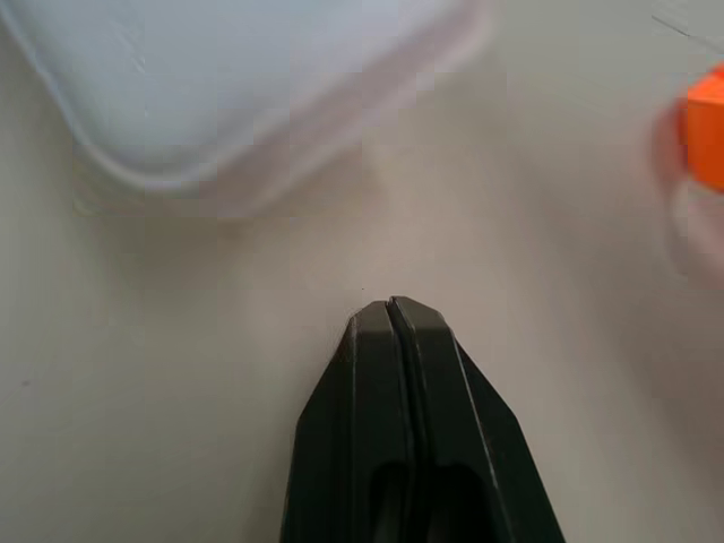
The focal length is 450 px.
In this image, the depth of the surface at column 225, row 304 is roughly 9.8 centimeters.
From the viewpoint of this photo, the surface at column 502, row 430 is 6.0 centimeters away.
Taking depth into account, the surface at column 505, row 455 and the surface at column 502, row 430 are 0.3 centimeters apart.
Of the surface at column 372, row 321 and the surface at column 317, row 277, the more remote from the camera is the surface at column 317, row 277.
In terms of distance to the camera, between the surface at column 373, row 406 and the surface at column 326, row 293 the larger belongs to the surface at column 326, row 293.
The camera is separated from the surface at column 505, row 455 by 5.8 centimeters.
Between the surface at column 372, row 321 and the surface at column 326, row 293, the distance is 2.7 centimeters.
